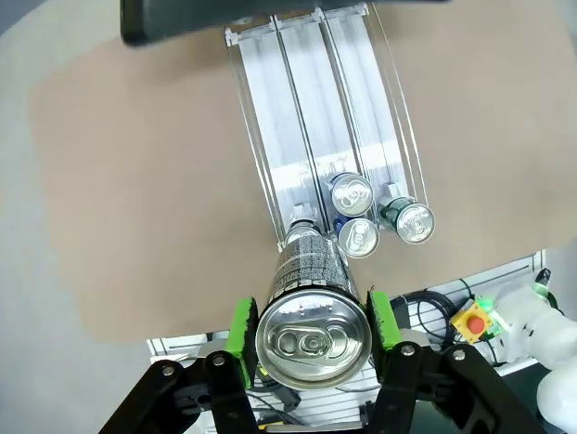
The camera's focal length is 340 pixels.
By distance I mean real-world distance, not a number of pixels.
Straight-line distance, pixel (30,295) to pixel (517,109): 242.3 cm.
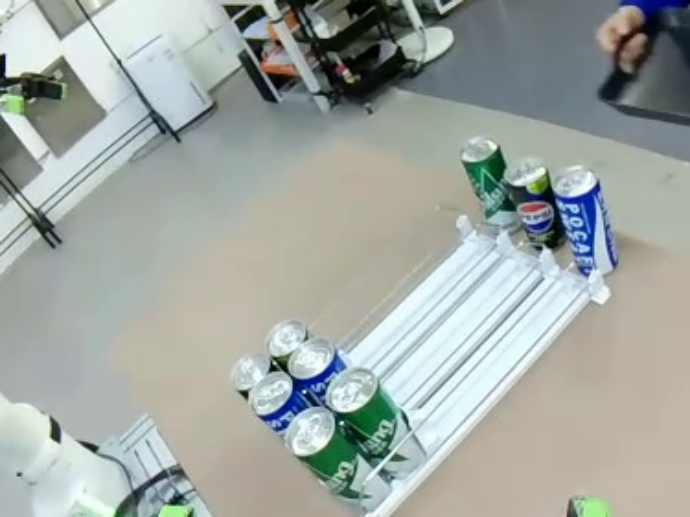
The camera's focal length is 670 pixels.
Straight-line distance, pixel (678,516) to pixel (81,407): 258.2 cm.
